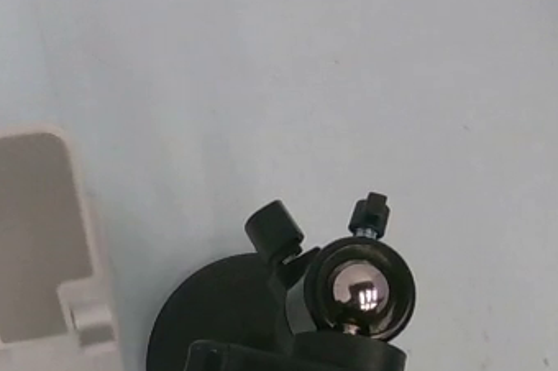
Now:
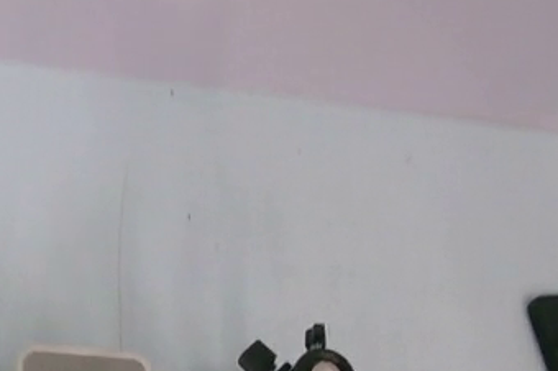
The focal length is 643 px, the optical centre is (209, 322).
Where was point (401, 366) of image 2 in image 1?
[437, 86]
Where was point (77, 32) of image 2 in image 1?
out of view
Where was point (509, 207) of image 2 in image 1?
out of view
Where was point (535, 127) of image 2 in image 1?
out of view
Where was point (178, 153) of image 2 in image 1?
out of view
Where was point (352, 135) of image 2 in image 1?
out of view
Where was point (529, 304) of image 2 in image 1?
out of view
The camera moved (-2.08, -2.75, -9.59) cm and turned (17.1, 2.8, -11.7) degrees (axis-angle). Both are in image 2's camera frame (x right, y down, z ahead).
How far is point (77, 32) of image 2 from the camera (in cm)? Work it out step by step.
Match in image 1: out of view, so can't triangulate
Depth ≈ 51.1 cm
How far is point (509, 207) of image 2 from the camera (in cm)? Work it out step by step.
Match in image 1: out of view, so can't triangulate
Depth ≈ 56.8 cm
